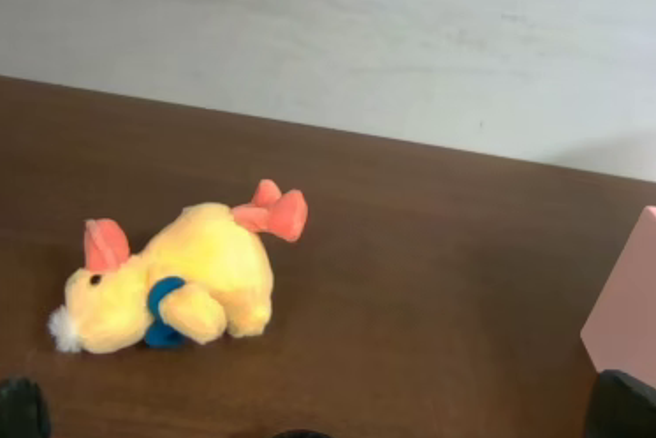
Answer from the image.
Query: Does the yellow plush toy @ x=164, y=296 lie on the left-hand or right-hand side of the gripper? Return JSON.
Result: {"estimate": "left"}
